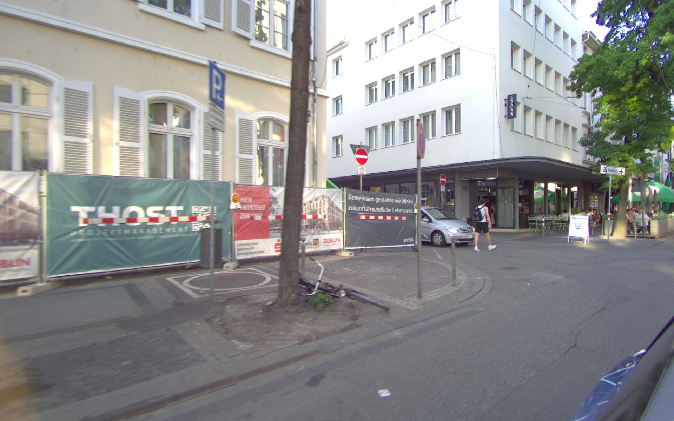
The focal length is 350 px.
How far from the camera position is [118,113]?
7350 mm

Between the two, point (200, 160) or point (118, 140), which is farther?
point (200, 160)

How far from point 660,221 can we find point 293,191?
21.6 m

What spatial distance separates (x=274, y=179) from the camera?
12751mm

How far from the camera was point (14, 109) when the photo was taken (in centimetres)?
647

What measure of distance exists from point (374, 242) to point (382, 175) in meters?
13.6

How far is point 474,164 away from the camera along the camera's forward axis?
18697 mm

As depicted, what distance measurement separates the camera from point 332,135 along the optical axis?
94.8ft

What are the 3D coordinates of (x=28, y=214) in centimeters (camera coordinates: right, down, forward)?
(-520, 13, 597)

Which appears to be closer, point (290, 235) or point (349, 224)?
point (290, 235)

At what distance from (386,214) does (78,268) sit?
8.30 meters

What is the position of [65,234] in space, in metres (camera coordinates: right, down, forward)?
(-4.78, 0.48, 6.24)

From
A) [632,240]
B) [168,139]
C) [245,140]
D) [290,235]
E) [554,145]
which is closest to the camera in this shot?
[290,235]

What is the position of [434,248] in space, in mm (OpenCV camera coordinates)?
(3709, 1487, 12646)

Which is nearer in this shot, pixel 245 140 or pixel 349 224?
pixel 245 140

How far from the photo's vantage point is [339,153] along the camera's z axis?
28.7m

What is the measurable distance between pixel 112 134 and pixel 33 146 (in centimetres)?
132

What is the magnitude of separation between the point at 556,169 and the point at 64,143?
2326cm

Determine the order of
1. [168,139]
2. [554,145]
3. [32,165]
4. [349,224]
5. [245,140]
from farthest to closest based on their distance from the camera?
[554,145]
[349,224]
[245,140]
[168,139]
[32,165]

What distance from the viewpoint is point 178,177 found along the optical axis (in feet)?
27.4

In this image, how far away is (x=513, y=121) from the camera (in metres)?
20.1

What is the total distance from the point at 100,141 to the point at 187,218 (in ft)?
7.44

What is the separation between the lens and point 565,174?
24.1 meters
